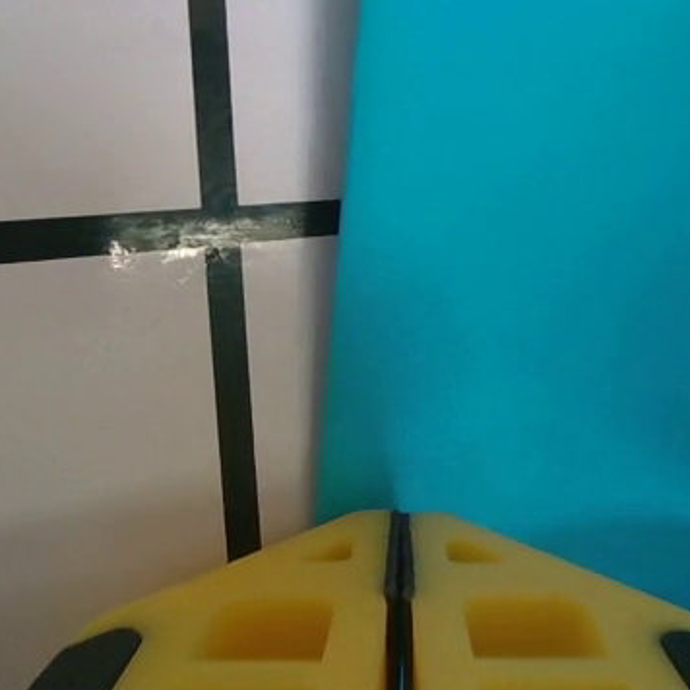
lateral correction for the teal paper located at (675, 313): Right
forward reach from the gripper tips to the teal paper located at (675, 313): 2.7 cm
